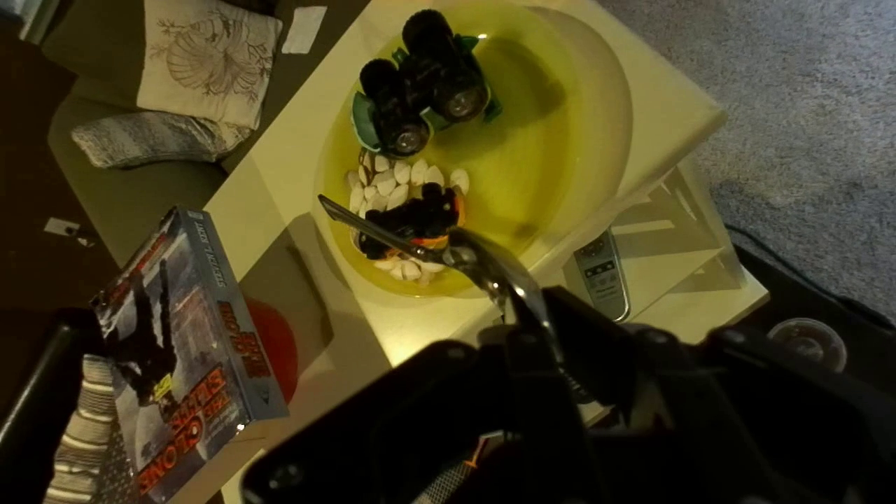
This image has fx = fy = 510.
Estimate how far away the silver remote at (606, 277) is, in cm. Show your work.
Actual size ~ 4.5 cm
Opposite edges: (585, 284), (622, 273)
Apparent size = sqrt((622 - 585)**2 + (284 - 273)**2) = 39 px
Distance = focal length * actual size / apparent size = 510 * 4.5 / 39 = 58.8 cm
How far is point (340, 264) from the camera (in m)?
0.373
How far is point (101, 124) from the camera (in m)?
1.695
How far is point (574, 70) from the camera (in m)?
0.285
